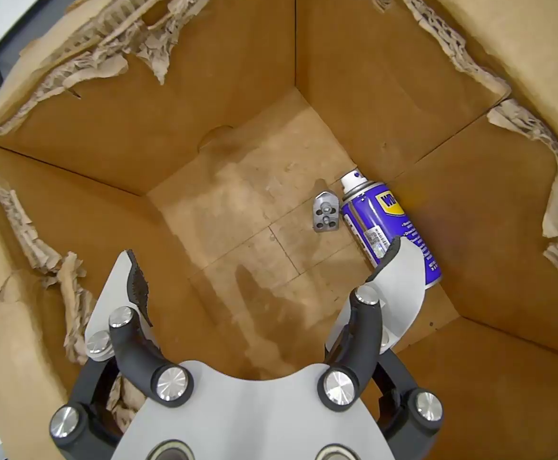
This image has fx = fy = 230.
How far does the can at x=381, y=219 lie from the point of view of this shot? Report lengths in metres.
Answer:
0.191m
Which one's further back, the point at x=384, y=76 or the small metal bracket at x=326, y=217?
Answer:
the small metal bracket at x=326, y=217
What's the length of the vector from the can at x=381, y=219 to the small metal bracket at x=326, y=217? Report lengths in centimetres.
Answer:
5.0cm
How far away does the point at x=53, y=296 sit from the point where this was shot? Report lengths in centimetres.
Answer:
11.2cm
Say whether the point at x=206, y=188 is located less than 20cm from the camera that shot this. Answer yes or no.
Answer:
no
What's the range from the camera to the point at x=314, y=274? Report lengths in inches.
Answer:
9.3in
